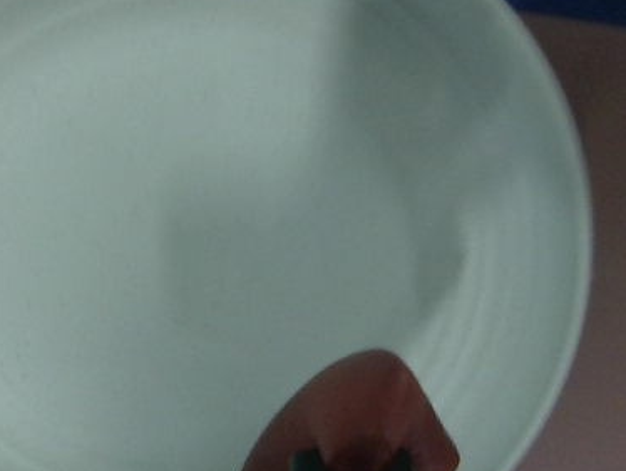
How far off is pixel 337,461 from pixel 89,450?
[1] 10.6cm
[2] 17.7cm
1
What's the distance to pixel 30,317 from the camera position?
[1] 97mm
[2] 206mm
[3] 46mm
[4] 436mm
2
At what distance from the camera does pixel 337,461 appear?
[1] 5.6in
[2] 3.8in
1
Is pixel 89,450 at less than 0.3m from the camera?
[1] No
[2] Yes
2
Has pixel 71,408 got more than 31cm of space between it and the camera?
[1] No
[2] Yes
1
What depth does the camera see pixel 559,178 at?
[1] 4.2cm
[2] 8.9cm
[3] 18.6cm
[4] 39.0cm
3
